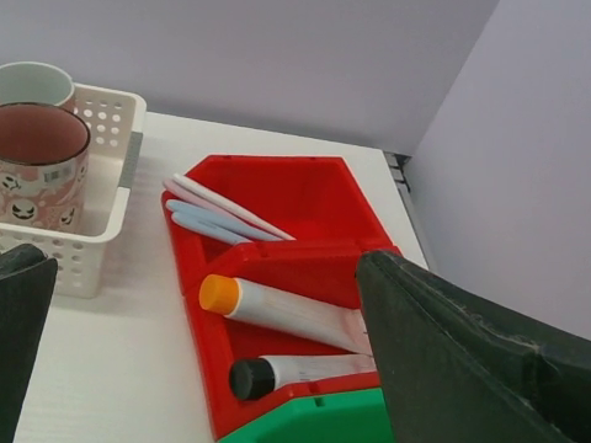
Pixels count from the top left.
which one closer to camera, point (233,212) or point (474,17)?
Point (233,212).
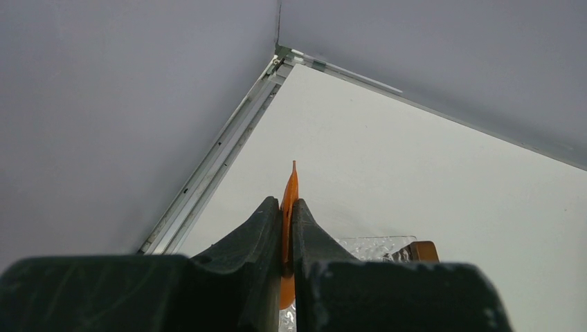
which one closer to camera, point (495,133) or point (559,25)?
Point (559,25).
